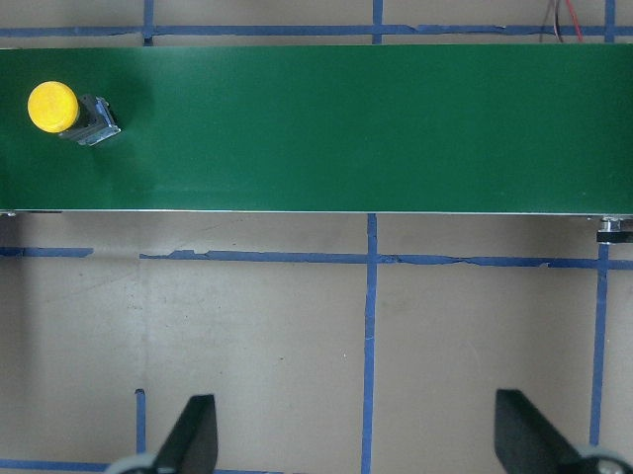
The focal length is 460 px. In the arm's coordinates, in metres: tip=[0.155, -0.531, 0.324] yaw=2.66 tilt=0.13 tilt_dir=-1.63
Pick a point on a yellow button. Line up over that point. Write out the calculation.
Yellow button: pixel (53, 106)
Going straight down, the gripper lands at: (348, 301)
Error right in the picture ≈ -0.227 m
Error up in the picture ≈ 0.169 m
Picture right, in the arm's axes = (cos(yaw), sin(yaw)) = (cos(2.66), sin(2.66)) = (-0.886, 0.463)
Picture up, in the arm's axes = (-sin(yaw), cos(yaw)) = (-0.463, -0.886)
Move = error right × picture right + error up × picture up = -0.227 × (-0.886, 0.463) + 0.169 × (-0.463, -0.886) = (0.123, -0.255) m
Target = tip + move = (0.155, -0.531) + (0.123, -0.255) = (0.278, -0.786) m
Distance to move = √(0.123² + (-0.255)²) = 0.283 m
Lined up before the move (within 0.02 m)? 0.283 ≥ 0.02, so no
